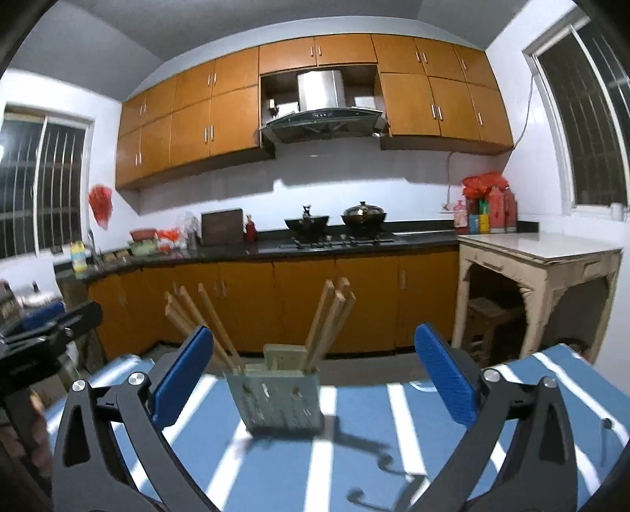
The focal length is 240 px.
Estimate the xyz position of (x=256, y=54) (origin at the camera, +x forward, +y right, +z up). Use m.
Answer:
(1.451, -0.478, 1.658)

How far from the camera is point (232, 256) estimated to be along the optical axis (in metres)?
1.521

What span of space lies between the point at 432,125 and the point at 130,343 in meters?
2.795

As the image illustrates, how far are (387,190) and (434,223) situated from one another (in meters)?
0.489

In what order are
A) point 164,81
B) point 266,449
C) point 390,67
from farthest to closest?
1. point 164,81
2. point 390,67
3. point 266,449

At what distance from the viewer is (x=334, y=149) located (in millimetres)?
1902

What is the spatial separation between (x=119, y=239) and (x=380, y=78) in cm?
280.5

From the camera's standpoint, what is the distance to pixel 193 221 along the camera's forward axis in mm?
2071

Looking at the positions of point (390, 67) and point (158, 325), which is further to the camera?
point (158, 325)

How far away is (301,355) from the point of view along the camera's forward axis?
1.125ft

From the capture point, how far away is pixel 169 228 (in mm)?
2167

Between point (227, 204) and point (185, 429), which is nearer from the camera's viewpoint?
point (185, 429)

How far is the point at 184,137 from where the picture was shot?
64.22 inches

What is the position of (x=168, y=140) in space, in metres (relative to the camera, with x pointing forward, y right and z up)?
(1.652, -1.268, 0.997)

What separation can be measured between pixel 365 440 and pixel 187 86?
8.225 ft

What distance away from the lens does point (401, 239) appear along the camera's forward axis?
1574 mm

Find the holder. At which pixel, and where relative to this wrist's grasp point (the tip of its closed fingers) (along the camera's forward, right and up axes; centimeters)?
(277, 394), offset (16.9, -5.3, -15.7)

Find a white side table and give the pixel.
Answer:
(540,256)

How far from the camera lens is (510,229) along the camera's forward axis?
1.480 metres
